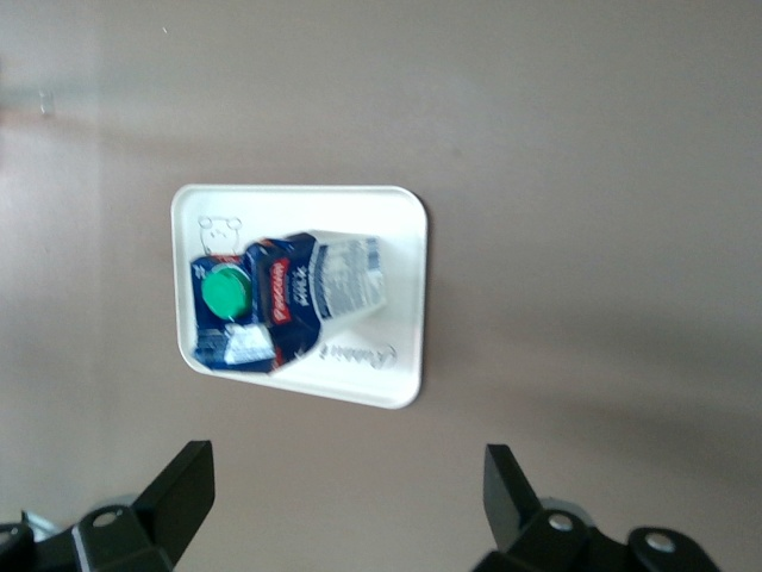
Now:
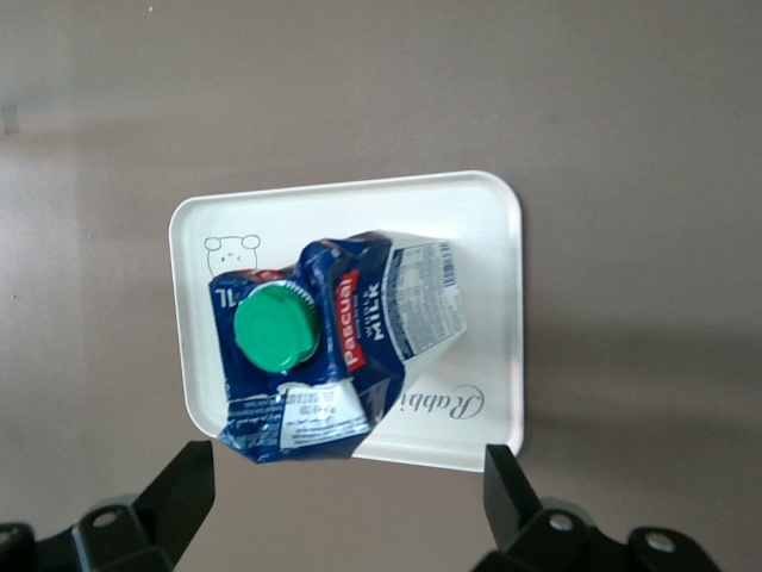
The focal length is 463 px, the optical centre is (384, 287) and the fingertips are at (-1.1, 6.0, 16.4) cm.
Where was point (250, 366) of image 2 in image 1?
[212, 314]
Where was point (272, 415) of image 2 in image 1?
[223, 344]
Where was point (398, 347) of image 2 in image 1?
[318, 311]
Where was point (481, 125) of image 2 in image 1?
[405, 152]
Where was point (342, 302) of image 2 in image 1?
[277, 279]
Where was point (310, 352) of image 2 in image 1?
[245, 309]
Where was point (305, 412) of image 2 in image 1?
[241, 344]
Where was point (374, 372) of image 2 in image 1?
[296, 325]
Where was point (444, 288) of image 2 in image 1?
[368, 272]
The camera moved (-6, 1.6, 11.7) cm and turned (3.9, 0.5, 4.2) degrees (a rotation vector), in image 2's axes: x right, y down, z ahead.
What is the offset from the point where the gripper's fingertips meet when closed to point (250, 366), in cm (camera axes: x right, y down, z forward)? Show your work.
Same point in image 1: (212, 314)
Lens distortion: small
With the camera's turn undone = (212, 314) rotated by (-3.9, -0.5, -4.2) degrees = (210, 359)
Shift in x = 210 - 250 = -40 px
Pixels from centre = 210 - 384 = -174 px
Depth = (focal length * move right - pixels from centre * move ahead) / shift = (463 * (-6) - (-174) * 11.7) / (-40) = (-2778 - (-2035.8)) / (-40) = -742.2 / (-40) = 18.6 cm
Right of the camera = (x - centre x) * depth / focal length = (250 - 384) * 18.6 / 463 = -5.4 cm
Down from the camera = (y - centre y) * depth / focal length = (366 - 287) * 18.6 / 463 = 3.2 cm
From the fingertips = (right, down, depth) - fingertips = (-5.4, 3.2, 18.6) - (-1.1, 6.0, 16.4) = (-4.3, -2.8, 2.2) cm
Is that point where the fingertips would close? no
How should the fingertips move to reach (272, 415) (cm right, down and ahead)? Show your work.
Same point in image 1: (223, 344)
Lens distortion: small
With the camera's turn undone = (223, 344) rotated by (-3.9, -0.5, -4.2) degrees = (222, 389)
Shift in x = 222 - 272 = -50 px
Pixels from centre = 222 - 384 = -162 px
Depth = (focal length * move right - pixels from centre * move ahead) / shift = (463 * (-6) - (-162) * 11.7) / (-50) = (-2778 - (-1895.4)) / (-50) = -882.6 / (-50) = 17.7 cm
Right of the camera = (x - centre x) * depth / focal length = (272 - 384) * 17.7 / 463 = -4.3 cm
Down from the camera = (y - centre y) * depth / focal length = (415 - 287) * 17.7 / 463 = 4.9 cm
From the fingertips = (right, down, depth) - fingertips = (-4.3, 4.9, 17.7) - (-1.1, 6.0, 16.4) = (-3.2, -1.1, 1.3) cm
Is that point where the fingertips would close? maybe
